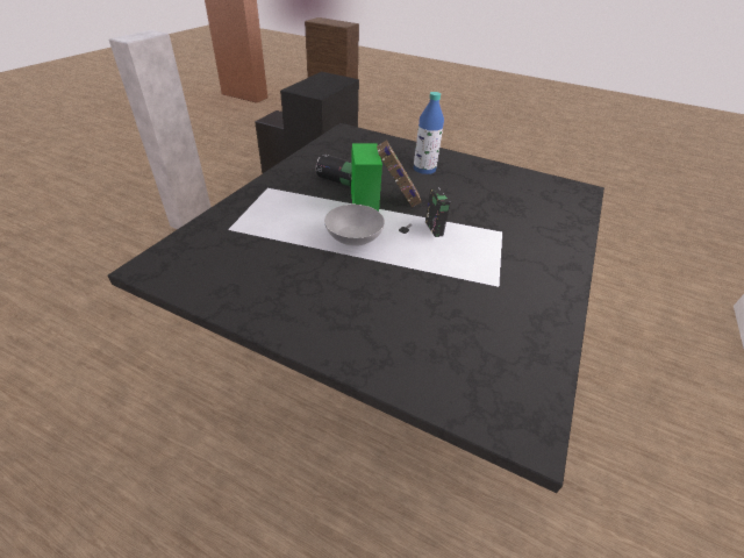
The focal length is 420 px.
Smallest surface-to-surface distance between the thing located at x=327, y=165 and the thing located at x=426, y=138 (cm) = 18
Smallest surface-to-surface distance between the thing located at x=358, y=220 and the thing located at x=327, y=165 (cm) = 14
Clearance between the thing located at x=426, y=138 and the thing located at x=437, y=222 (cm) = 25
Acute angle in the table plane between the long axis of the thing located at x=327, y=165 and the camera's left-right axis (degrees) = 28
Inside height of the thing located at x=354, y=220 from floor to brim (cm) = 4
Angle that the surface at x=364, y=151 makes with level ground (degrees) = 0
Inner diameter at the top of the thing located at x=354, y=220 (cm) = 14
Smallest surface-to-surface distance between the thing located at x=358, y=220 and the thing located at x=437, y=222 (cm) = 12
